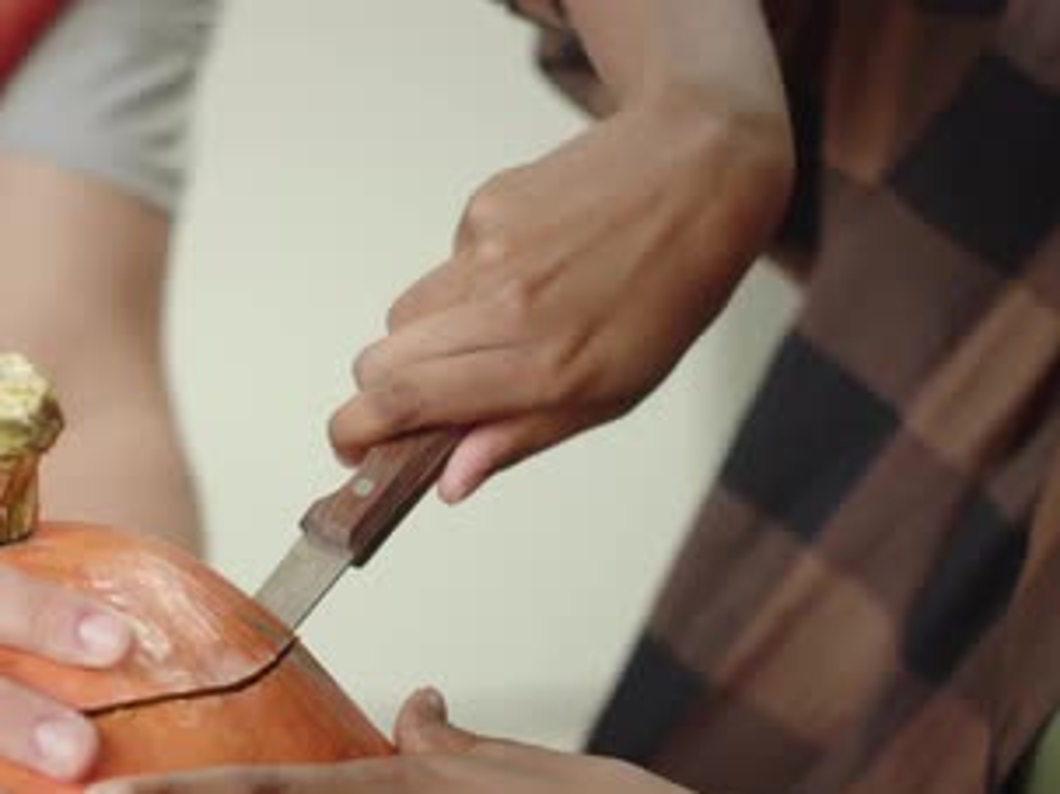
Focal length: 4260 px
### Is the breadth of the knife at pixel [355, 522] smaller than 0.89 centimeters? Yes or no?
no

